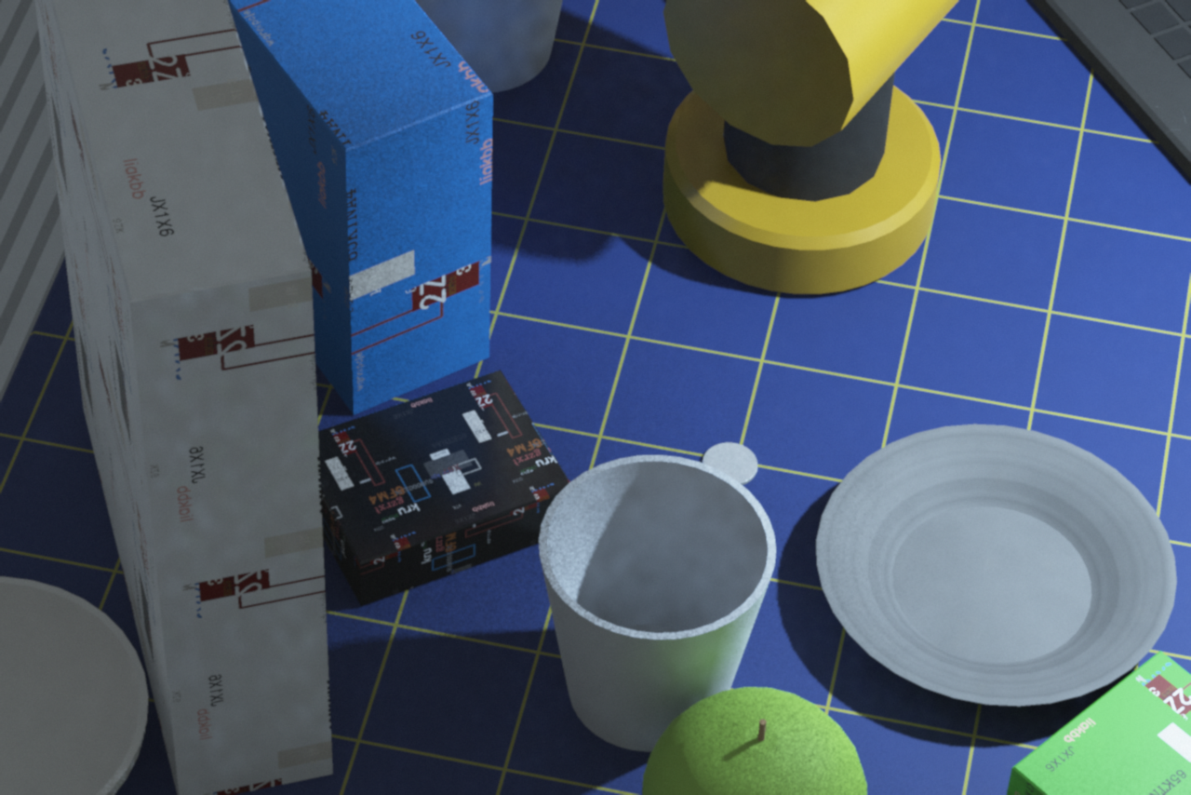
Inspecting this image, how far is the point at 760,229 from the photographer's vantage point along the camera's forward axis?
1.47m

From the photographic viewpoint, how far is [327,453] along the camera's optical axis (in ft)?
4.56

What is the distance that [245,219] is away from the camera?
112.7cm

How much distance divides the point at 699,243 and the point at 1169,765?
0.33 meters

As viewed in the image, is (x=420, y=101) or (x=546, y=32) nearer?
(x=420, y=101)

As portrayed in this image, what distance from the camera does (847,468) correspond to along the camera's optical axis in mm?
1430

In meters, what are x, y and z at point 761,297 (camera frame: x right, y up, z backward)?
(0.071, 0.043, -1.492)

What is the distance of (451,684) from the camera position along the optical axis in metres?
1.35

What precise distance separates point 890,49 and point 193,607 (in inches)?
15.12

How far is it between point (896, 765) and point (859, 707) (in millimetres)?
30

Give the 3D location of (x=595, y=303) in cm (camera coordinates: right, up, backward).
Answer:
(0.0, 4.0, -148.7)

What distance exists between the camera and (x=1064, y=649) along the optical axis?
53.73 inches

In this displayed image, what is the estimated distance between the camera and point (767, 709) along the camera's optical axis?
1.26m

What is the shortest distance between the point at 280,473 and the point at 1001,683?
319mm

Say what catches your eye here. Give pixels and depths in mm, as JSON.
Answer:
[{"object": "plate", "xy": [996, 564], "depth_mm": 1394}, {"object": "cup", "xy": [653, 578], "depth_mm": 1353}]

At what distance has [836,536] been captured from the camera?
1385 millimetres

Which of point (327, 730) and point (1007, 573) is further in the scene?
point (1007, 573)
